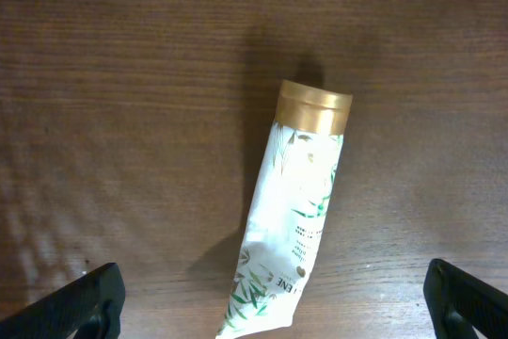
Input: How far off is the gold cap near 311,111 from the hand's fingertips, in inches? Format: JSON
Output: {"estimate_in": 4.5}
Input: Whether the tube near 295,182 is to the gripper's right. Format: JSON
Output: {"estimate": true}
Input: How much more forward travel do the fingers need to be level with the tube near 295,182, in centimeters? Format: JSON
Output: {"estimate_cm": 10.6}
